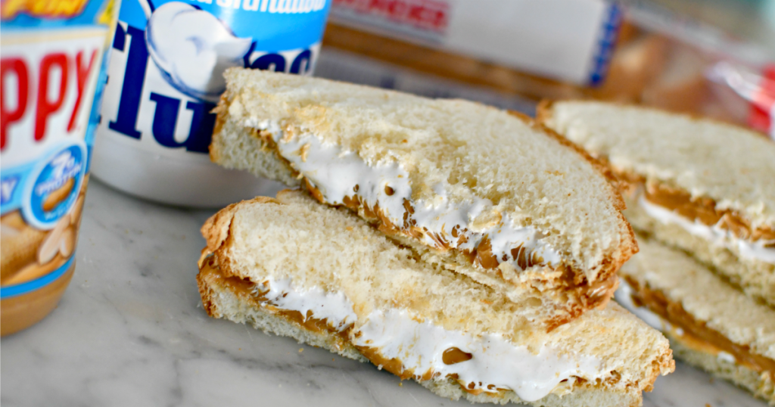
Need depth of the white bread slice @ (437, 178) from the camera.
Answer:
207 mm
